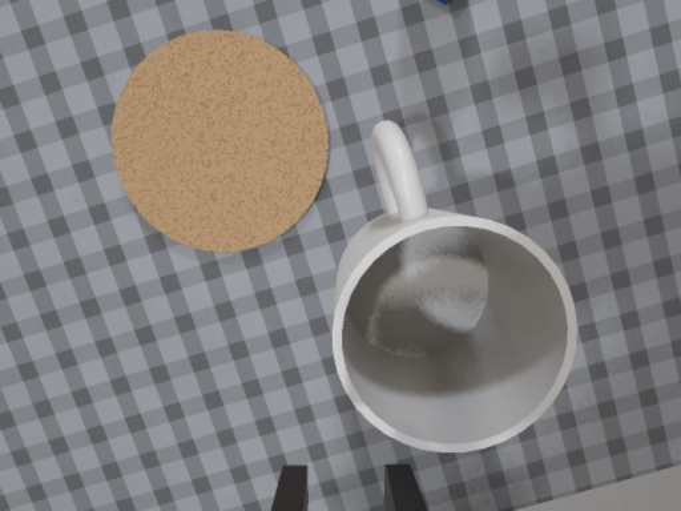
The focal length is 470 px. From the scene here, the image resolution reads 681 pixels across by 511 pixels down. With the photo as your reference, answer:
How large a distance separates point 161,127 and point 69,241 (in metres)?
0.074

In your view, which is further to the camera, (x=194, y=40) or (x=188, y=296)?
(x=188, y=296)

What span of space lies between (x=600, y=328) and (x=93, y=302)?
257 millimetres

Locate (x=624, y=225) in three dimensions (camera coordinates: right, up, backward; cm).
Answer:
(14.0, 1.5, -23.1)

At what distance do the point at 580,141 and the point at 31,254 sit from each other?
275 millimetres

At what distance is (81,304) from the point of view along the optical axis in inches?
9.36

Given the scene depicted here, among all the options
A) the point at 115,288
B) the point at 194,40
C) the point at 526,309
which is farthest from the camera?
the point at 115,288

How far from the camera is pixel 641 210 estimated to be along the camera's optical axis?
9.05 inches

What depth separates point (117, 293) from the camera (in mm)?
237

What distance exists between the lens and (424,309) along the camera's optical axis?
0.233m

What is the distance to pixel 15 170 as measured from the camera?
0.229m

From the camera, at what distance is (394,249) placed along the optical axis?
9.02 inches

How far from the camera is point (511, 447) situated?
247mm

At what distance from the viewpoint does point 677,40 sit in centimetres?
21.9

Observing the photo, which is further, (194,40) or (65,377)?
(65,377)

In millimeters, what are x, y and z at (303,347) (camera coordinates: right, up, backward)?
(-19, -47, -240)

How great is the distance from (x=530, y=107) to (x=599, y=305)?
0.105 meters
